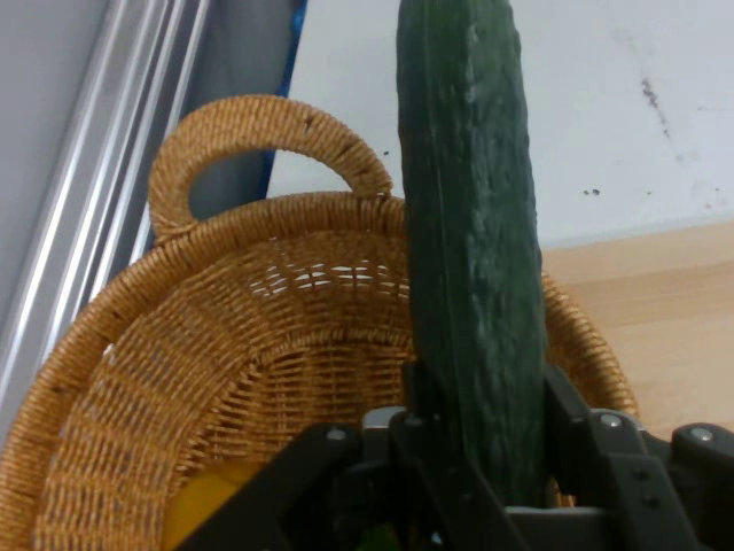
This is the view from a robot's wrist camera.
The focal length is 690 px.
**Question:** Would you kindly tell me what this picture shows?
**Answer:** A black gripper is holding a dark green cucumber over a round brown wicker basket, with a white surface and light wood behind it.

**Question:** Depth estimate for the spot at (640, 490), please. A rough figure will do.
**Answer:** 10 cm.

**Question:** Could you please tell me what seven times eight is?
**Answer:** Seven times eight is fifty-six.

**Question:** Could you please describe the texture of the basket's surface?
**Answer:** The basket has a woven, wicker-like texture.

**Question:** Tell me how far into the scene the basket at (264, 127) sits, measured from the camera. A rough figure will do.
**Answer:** 27 cm.

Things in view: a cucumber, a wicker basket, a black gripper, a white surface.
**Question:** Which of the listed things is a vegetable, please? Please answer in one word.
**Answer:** Cucumber

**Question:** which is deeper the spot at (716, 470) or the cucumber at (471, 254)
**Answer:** The cucumber at (471, 254).

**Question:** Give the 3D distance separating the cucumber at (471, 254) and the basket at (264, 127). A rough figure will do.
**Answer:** 15 cm.

